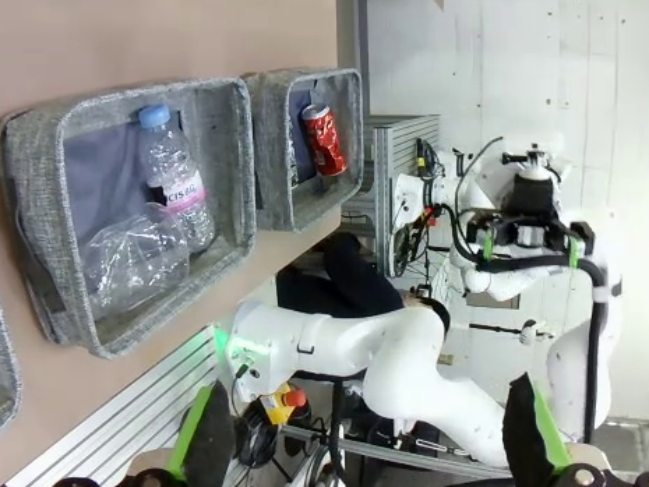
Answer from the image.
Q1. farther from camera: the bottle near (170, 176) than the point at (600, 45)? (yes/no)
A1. No

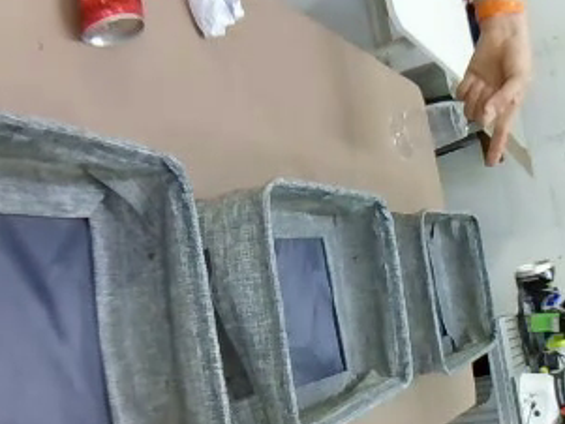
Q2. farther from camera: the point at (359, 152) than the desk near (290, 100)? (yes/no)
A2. Yes

